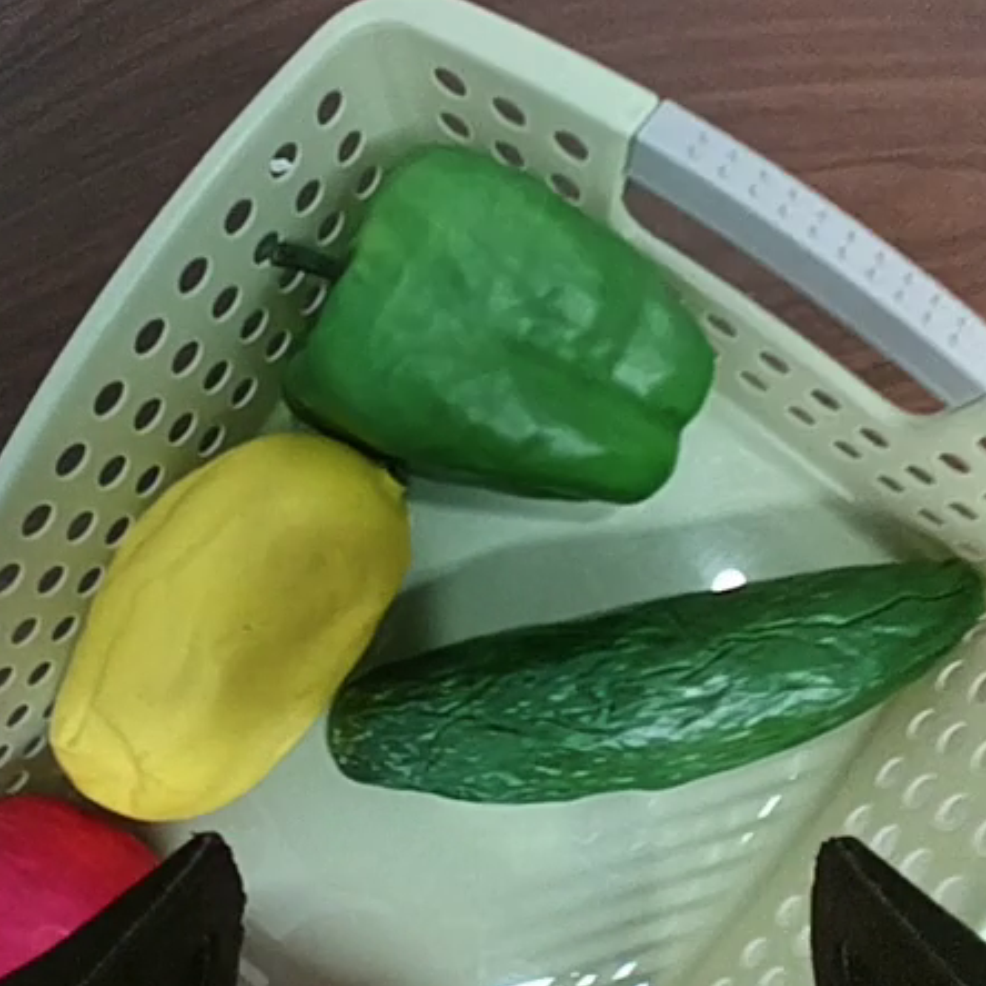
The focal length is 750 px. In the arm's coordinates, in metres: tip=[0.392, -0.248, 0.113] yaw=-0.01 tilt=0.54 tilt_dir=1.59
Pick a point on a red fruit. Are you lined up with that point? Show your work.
Red fruit: pixel (27, 867)
Where the gripper would land: (532, 777)
Gap right in the image: about -0.119 m
Gap up in the image: about -0.030 m
Image right, in the arm's axes = (cos(yaw), sin(yaw)) = (cos(-0.01), sin(-0.01)) = (1.000, -0.010)
Image up, in the arm's axes = (-sin(yaw), cos(yaw)) = (0.010, 1.000)
Move = gap right * image right + gap up * image up = -0.119 * (1.000, -0.010) + (-0.030) * (0.010, 1.000) = (-0.119, -0.029) m
New position = tip + move = (0.392, -0.248) + (-0.119, -0.029) = (0.273, -0.277) m
Distance to move = sqrt((-0.119)^2 + (-0.029)^2) = 0.122 m
Lined up (within 0.02 m)? 0.122 >= 0.02, so no
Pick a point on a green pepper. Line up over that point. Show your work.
Green pepper: pixel (496, 345)
Where the gripper would land: (532, 777)
Gap right in the image: about -0.006 m
Gap up in the image: about 0.085 m
Image right, in the arm's axes = (cos(yaw), sin(yaw)) = (cos(-0.01), sin(-0.01)) = (1.000, -0.010)
Image up, in the arm's axes = (-sin(yaw), cos(yaw)) = (0.010, 1.000)
Move = gap right * image right + gap up * image up = -0.006 * (1.000, -0.010) + 0.085 * (0.010, 1.000) = (-0.005, 0.085) m
New position = tip + move = (0.392, -0.248) + (-0.005, 0.085) = (0.387, -0.163) m
Distance to move = sqrt((-0.005)^2 + 0.085^2) = 0.085 m
Already lined up (within 0.02 m)? 0.085 >= 0.02, so no
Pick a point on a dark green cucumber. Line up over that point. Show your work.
Dark green cucumber: pixel (660, 693)
Where the gripper would land: (532, 777)
Gap right in the image: about 0.027 m
Gap up in the image: about 0.019 m
Image right, in the arm's axes = (cos(yaw), sin(yaw)) = (cos(-0.01), sin(-0.01)) = (1.000, -0.010)
Image up, in the arm's axes = (-sin(yaw), cos(yaw)) = (0.010, 1.000)
Move = gap right * image right + gap up * image up = 0.027 * (1.000, -0.010) + 0.019 * (0.010, 1.000) = (0.027, 0.019) m
New position = tip + move = (0.392, -0.248) + (0.027, 0.019) = (0.419, -0.229) m
Distance to move = sqrt(0.027^2 + 0.019^2) = 0.033 m
Already lined up (within 0.02 m)? 0.033 >= 0.02, so no
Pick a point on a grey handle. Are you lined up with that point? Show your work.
Grey handle: pixel (689, 165)
Where the gripper would land: (532, 777)
Gap right in the image: about 0.028 m
Gap up in the image: about 0.113 m
Image right, in the arm's axes = (cos(yaw), sin(yaw)) = (cos(-0.01), sin(-0.01)) = (1.000, -0.010)
Image up, in the arm's axes = (-sin(yaw), cos(yaw)) = (0.010, 1.000)
Move = gap right * image right + gap up * image up = 0.028 * (1.000, -0.010) + 0.113 * (0.010, 1.000) = (0.029, 0.113) m
New position = tip + move = (0.392, -0.248) + (0.029, 0.113) = (0.421, -0.135) m
Distance to move = sqrt(0.029^2 + 0.113^2) = 0.117 m
Lined up (within 0.02 m)? 0.117 >= 0.02, so no
